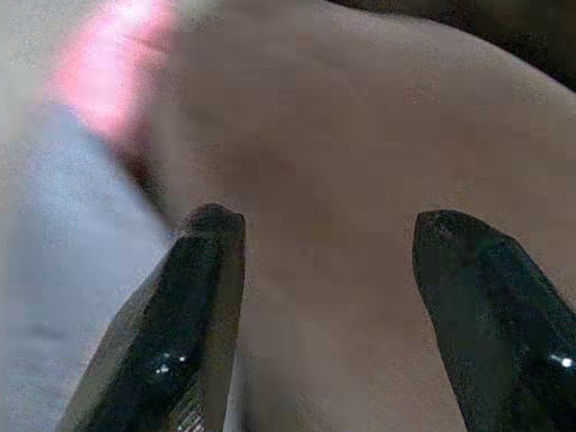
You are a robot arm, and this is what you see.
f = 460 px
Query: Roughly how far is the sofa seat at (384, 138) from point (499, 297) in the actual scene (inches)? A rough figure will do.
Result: 12
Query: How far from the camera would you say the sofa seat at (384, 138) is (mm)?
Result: 362
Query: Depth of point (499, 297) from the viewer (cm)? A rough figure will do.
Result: 7
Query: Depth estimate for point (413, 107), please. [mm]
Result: 394
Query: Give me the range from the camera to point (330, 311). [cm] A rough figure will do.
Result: 28
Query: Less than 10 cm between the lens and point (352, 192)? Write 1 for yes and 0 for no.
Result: 0
